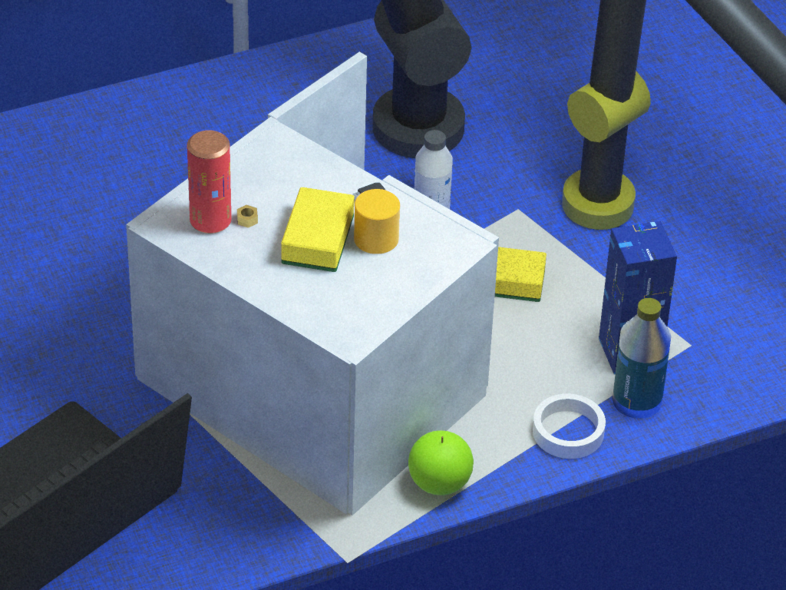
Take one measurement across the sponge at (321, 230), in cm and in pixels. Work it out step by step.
Physical size ~ 7.7 cm
Edges: (289, 220), (346, 238)
Size in the image = sqrt((346 - 289)**2 + (238 - 220)**2) = 60 px
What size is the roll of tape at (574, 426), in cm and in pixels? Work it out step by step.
Physical size ~ 9.3 cm
Edges: (534, 421), (604, 430)
Size in the image = sqrt((604 - 534)**2 + (430 - 421)**2) = 71 px
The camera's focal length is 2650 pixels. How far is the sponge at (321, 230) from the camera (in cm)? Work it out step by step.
Distance from the camera = focal length * physical size / size in the image = 2650 * 7.7 / 60 = 340.1 cm
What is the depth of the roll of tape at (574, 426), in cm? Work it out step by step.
Distance from the camera = focal length * physical size / size in the image = 2650 * 9.3 / 71 = 347.1 cm
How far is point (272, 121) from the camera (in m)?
3.52
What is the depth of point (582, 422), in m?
3.53
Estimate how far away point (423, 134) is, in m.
3.88
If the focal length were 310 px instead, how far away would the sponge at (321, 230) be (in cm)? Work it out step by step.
Distance from the camera = focal length * physical size / size in the image = 310 * 7.7 / 60 = 39.8 cm
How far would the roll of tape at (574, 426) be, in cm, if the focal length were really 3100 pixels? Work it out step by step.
Distance from the camera = focal length * physical size / size in the image = 3100 * 9.3 / 71 = 406.1 cm
